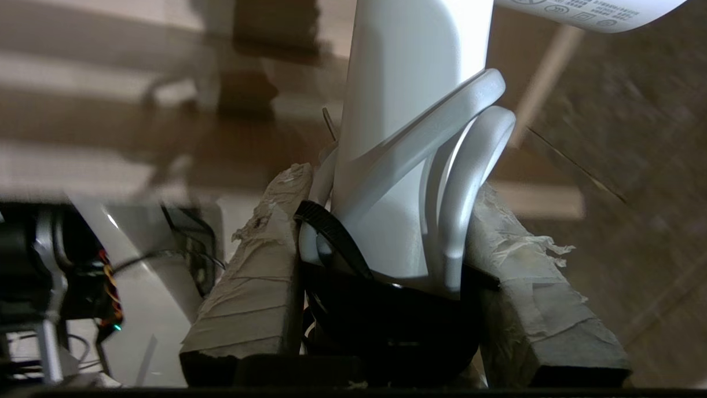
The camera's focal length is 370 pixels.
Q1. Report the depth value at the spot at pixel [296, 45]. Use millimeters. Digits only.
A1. 390

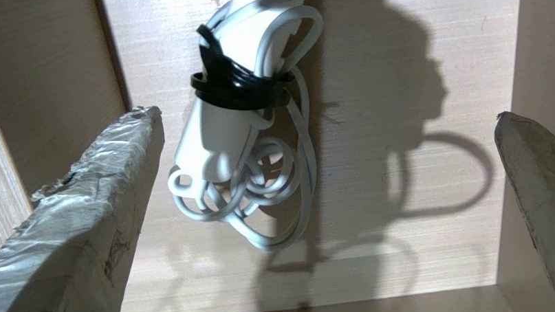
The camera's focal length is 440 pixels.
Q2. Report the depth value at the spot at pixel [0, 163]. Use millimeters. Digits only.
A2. 180

